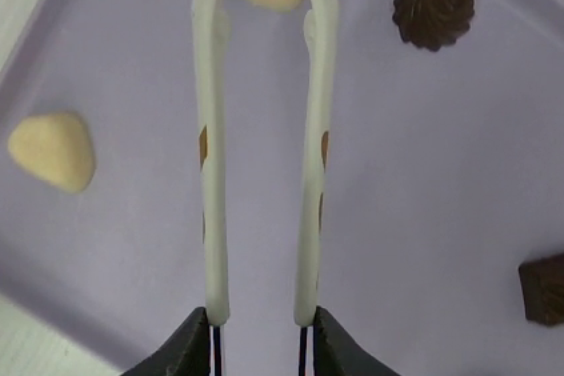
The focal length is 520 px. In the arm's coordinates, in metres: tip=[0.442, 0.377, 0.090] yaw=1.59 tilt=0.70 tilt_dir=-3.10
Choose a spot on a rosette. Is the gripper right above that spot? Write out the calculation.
Rosette: pixel (435, 10)
Where the gripper would land: (265, 264)
Offset right in the picture ≈ 0.062 m
Offset up in the picture ≈ 0.099 m
Picture right, in the arm's axes = (cos(yaw), sin(yaw)) = (cos(1.59), sin(1.59)) = (-0.019, 1.000)
Picture up, in the arm's axes = (-sin(yaw), cos(yaw)) = (-1.000, -0.019)
Move = offset right · picture right + offset up · picture up = 0.062 · (-0.019, 1.000) + 0.099 · (-1.000, -0.019) = (-0.100, 0.060) m
Target = tip + move = (0.442, 0.377) + (-0.100, 0.060) = (0.342, 0.437) m
Distance to move = √((-0.100)² + 0.060²) = 0.117 m
Lined up (within 0.02 m)? 0.117 ≥ 0.02, so no
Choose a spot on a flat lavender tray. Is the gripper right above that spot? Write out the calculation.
Flat lavender tray: pixel (403, 164)
Where the gripper would land: (265, 264)
Offset right in the picture ≈ 0.057 m
Offset up in the picture ≈ 0.043 m
Picture right, in the arm's axes = (cos(yaw), sin(yaw)) = (cos(1.59), sin(1.59)) = (-0.019, 1.000)
Picture up, in the arm's axes = (-sin(yaw), cos(yaw)) = (-1.000, -0.019)
Move = offset right · picture right + offset up · picture up = 0.057 · (-0.019, 1.000) + 0.043 · (-1.000, -0.019) = (-0.044, 0.056) m
Target = tip + move = (0.442, 0.377) + (-0.044, 0.056) = (0.398, 0.433) m
Distance to move = √((-0.044)² + 0.056²) = 0.071 m
Lined up (within 0.02 m)? 0.071 ≥ 0.02, so no
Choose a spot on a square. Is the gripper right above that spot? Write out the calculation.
Square: pixel (562, 287)
Where the gripper would land: (265, 264)
Offset right in the picture ≈ 0.119 m
Offset up in the picture ≈ -0.005 m
Picture right, in the arm's axes = (cos(yaw), sin(yaw)) = (cos(1.59), sin(1.59)) = (-0.019, 1.000)
Picture up, in the arm's axes = (-sin(yaw), cos(yaw)) = (-1.000, -0.019)
Move = offset right · picture right + offset up · picture up = 0.119 · (-0.019, 1.000) + (-0.005) · (-1.000, -0.019) = (0.003, 0.119) m
Target = tip + move = (0.442, 0.377) + (0.003, 0.119) = (0.445, 0.496) m
Distance to move = √(0.003² + 0.119²) = 0.119 m
Lined up (within 0.02 m)? 0.119 ≥ 0.02, so no
